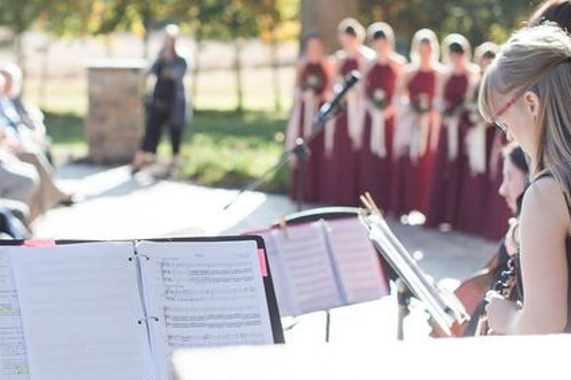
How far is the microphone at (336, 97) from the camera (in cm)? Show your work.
Opposite edges: (358, 71), (316, 123)
Actual span across the line of sight ≈ 35.3 cm
Span in the image = √((358 - 316)² + (123 - 71)²) = 67 px
Focal length ≈ 1250 px
Distance = focal length · actual span / span in the image = 1250 · 35.3 / 67 = 658.6 cm
